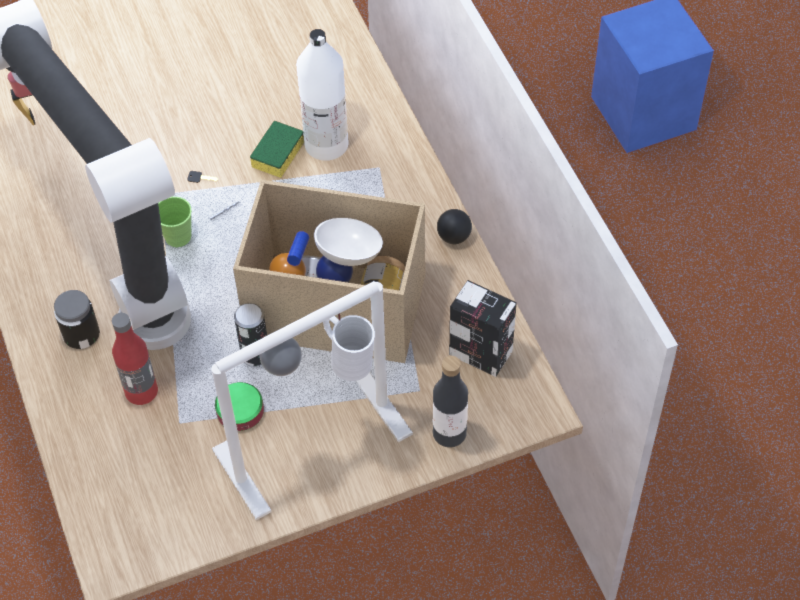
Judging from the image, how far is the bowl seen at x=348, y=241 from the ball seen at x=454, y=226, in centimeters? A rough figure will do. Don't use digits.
twenty-three centimetres

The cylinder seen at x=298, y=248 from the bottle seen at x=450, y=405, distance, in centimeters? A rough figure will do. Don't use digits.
forty-one centimetres

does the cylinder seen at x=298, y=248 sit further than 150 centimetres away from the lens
yep

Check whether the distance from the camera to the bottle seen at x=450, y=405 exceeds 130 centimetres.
yep

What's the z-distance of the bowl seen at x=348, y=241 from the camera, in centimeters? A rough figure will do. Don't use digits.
two hundred eighty-two centimetres

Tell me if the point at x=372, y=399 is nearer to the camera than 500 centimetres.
yep

